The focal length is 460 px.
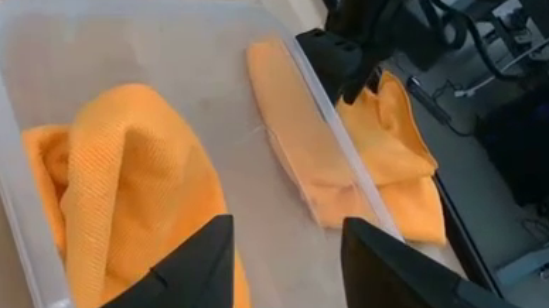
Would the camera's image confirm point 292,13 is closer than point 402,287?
No

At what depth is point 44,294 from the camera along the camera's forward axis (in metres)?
0.15

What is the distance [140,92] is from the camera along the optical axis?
0.26 metres

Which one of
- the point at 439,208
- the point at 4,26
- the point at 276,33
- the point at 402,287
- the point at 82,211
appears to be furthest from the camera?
the point at 439,208

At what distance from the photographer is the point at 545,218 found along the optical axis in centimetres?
263.0

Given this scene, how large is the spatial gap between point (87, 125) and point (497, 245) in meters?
2.40

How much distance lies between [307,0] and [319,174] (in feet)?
0.90

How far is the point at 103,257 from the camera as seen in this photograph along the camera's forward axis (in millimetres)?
217

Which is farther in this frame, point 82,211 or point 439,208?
point 439,208

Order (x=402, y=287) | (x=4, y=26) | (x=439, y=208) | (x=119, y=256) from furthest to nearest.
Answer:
(x=439, y=208) → (x=119, y=256) → (x=4, y=26) → (x=402, y=287)

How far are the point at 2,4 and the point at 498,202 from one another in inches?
102.81

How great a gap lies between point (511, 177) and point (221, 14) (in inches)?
103.28

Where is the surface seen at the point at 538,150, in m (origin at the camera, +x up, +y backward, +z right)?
(0.018, -2.393, 1.340)

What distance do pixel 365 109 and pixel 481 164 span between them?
222.0cm

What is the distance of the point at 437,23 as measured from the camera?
0.40 meters

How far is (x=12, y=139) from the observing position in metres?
0.17

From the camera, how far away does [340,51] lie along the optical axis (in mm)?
373

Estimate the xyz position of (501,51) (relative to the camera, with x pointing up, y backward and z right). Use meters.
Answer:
(0.565, -2.576, 1.247)

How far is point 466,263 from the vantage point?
534 mm

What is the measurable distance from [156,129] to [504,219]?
250.8 centimetres

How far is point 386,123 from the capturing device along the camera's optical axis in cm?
54.0

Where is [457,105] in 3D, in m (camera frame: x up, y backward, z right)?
(0.278, -2.662, 1.040)

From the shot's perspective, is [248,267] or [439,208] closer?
[248,267]
